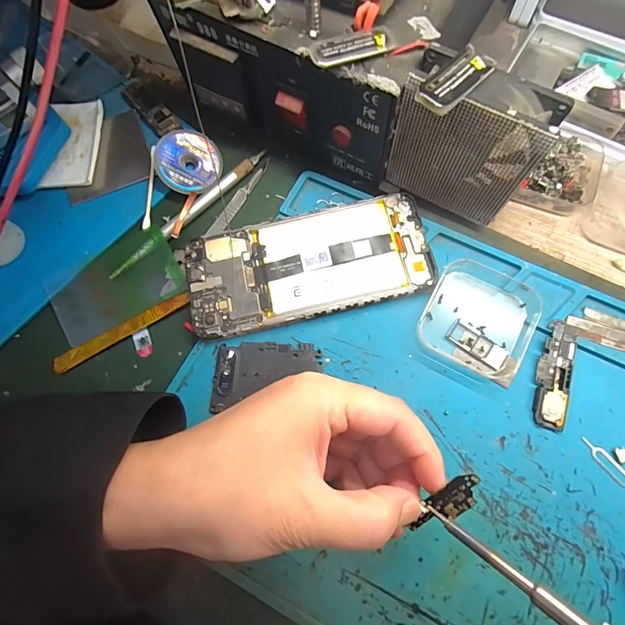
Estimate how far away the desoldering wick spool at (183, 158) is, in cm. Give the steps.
Edge pixels: (152, 161), (222, 161)
True size across the line of sight ≈ 5.1 cm
Apparent size = 222 - 152 = 70 px
Focal length ≈ 350 px
Distance from the camera = focal length · true size / apparent size = 350 · 5.1 / 70 = 25.5 cm
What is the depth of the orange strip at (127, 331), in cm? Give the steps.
Edge pixels: (52, 369), (188, 294)
True size across the line of sight ≈ 10.3 cm
Apparent size = √((188 - 52)² + (369 - 294)²) = 155 px
Distance from the camera = focal length · true size / apparent size = 350 · 10.3 / 155 = 23.3 cm
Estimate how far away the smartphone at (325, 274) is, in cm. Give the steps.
Edge pixels: (188, 294), (425, 236)
True size across the line of sight ≈ 16.4 cm
Apparent size = √((425 - 188)² + (294 - 236)²) = 244 px
Distance from the camera = focal length · true size / apparent size = 350 · 16.4 / 244 = 23.5 cm
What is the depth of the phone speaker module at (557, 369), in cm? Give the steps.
Edge pixels: (561, 320), (545, 428)
True size across the line of sight ≈ 6.7 cm
Apparent size = √((561 - 545)² + (428 - 320)²) = 109 px
Distance from the camera = focal length · true size / apparent size = 350 · 6.7 / 109 = 21.5 cm
